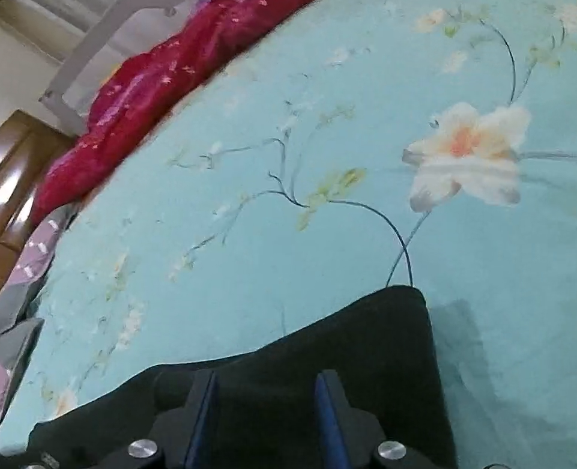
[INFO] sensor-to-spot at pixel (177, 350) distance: 29.6 centimeters
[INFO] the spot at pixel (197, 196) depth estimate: 43.5 centimeters
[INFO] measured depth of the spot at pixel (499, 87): 22.4 centimeters
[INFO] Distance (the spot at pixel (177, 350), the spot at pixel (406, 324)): 21.7 centimeters
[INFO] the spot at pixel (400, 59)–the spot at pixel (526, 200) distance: 22.9 centimeters
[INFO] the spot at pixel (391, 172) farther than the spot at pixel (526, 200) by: 8.6 centimeters
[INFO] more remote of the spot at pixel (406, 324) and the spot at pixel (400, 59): the spot at pixel (400, 59)
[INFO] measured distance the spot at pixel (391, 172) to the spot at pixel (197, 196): 25.7 centimeters
